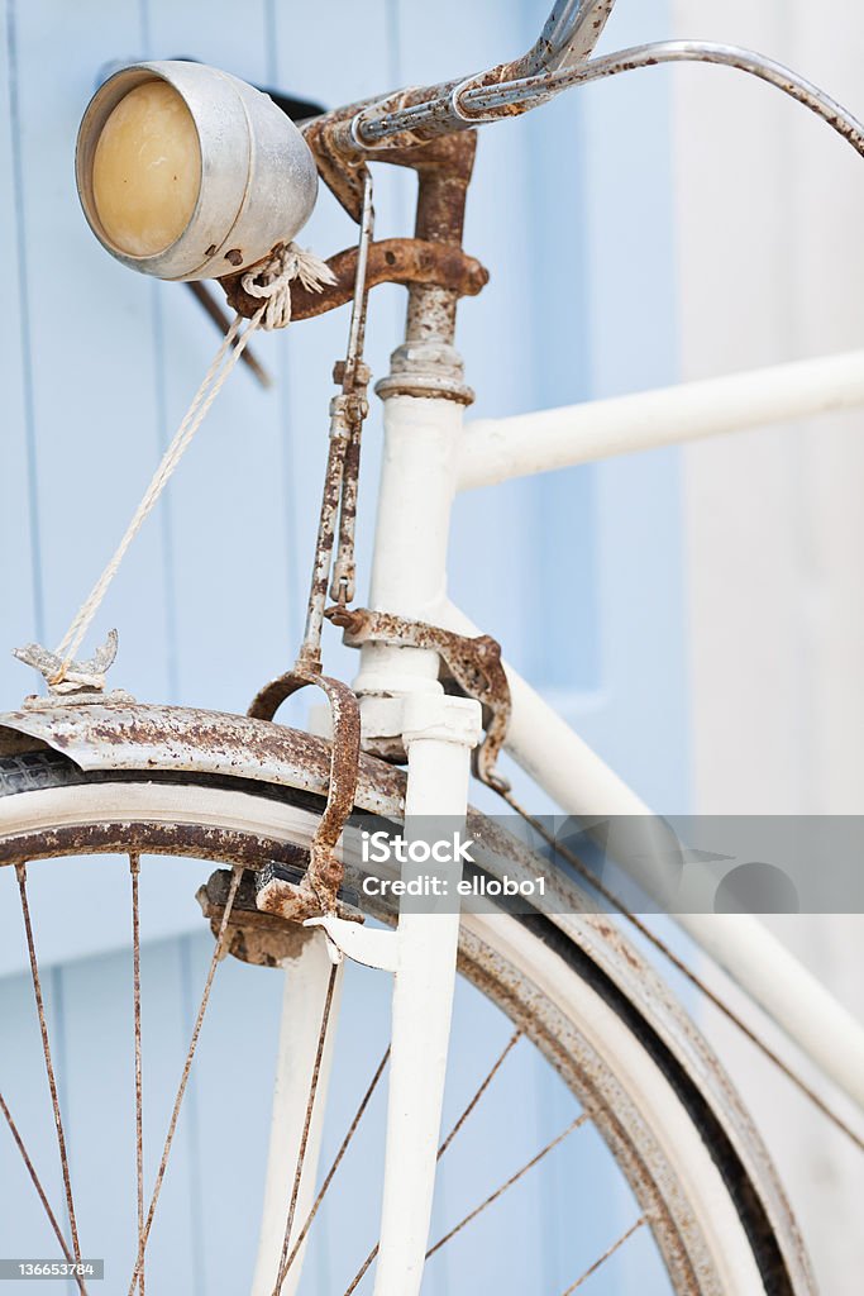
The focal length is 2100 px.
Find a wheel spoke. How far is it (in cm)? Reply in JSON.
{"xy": [47, 1056], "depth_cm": 86.1}
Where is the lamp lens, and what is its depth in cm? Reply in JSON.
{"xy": [147, 170], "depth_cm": 86.6}
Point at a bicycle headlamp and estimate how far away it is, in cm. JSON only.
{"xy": [190, 170], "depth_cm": 85.5}
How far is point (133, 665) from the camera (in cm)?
120.5
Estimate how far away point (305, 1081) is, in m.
0.944
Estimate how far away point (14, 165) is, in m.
1.136
